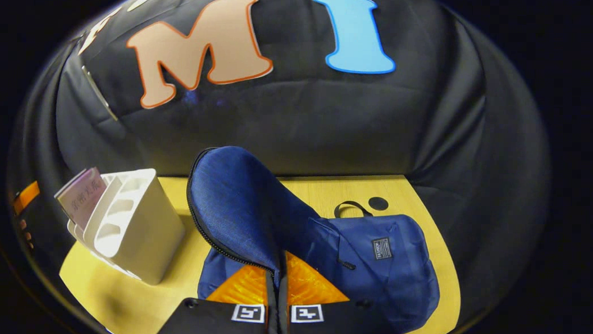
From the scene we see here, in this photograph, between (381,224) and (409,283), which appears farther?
(381,224)

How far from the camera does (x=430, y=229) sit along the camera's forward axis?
33.7 centimetres

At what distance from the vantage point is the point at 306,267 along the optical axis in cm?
10.7

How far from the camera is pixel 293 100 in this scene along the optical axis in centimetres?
37.6

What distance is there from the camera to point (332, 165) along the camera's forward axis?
1.628 feet

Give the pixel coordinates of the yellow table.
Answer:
[104,293]

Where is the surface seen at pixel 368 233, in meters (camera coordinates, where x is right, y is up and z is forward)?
(0.139, -0.137, 0.302)

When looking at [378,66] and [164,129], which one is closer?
[378,66]

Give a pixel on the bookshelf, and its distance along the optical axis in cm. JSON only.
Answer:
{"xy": [139, 231], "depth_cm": 21.6}

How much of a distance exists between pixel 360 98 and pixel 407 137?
0.190 meters

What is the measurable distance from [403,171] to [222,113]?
552 millimetres

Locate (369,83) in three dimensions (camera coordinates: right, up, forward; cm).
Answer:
(16.5, 21.0, 34.2)

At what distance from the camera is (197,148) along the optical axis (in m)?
0.463

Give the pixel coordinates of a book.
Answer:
(82, 197)

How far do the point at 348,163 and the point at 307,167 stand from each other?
11.5 cm

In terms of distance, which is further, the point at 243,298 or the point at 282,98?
the point at 282,98

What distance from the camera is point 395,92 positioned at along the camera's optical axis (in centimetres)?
34.9

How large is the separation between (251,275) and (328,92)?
1.270ft

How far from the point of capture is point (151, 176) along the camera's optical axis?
283 mm

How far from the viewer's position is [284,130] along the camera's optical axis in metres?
0.427
